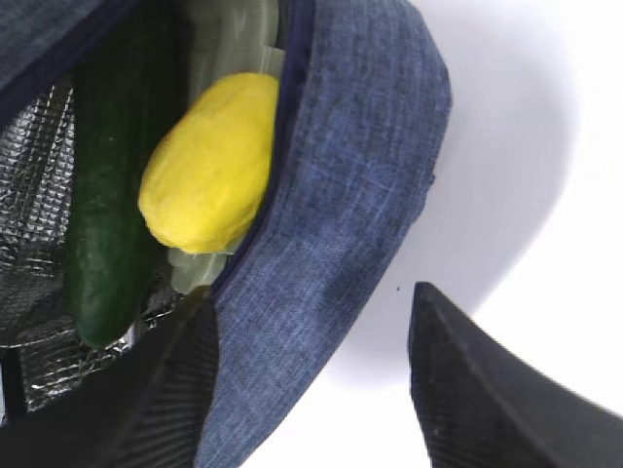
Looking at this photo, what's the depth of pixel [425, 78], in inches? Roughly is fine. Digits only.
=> 5
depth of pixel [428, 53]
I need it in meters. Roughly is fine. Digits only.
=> 0.13
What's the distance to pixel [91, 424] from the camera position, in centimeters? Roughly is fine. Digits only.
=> 6
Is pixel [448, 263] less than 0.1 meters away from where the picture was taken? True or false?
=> False.
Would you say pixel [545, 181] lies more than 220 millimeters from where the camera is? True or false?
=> False.
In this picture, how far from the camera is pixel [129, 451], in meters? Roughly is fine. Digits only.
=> 0.07
